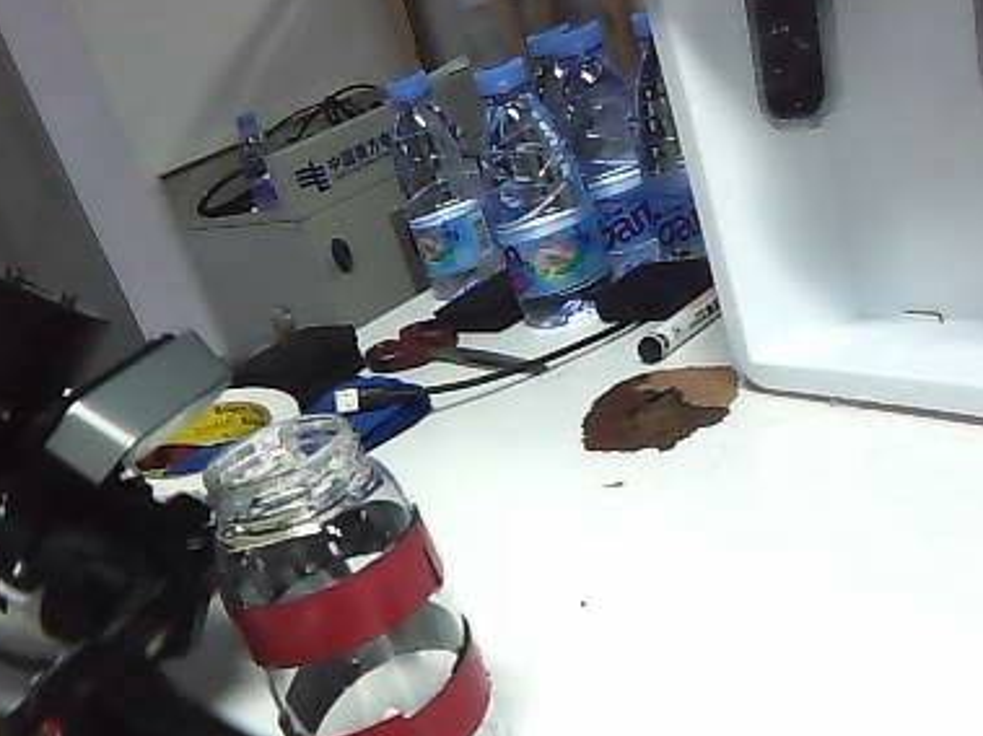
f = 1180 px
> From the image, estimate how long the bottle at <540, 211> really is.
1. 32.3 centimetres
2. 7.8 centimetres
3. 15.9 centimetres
3.
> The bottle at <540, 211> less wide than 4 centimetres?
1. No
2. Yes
1.
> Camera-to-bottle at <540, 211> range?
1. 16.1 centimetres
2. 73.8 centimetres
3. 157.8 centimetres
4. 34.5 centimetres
2.
